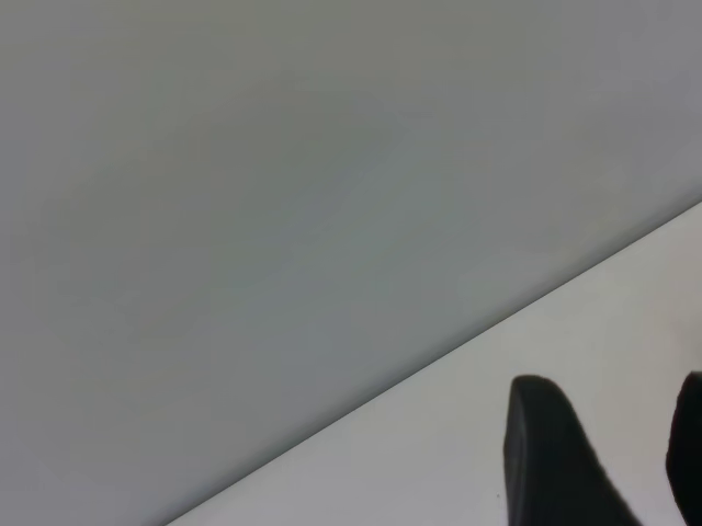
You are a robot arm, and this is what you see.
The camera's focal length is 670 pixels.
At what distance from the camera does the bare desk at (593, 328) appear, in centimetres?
about 54 cm

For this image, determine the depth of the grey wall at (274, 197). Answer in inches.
about 16 in

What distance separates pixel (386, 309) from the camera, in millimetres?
about 525 mm

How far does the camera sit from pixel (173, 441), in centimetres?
about 52 cm

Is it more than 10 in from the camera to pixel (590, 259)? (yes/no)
yes

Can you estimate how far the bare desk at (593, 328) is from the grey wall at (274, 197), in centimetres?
about 28 cm

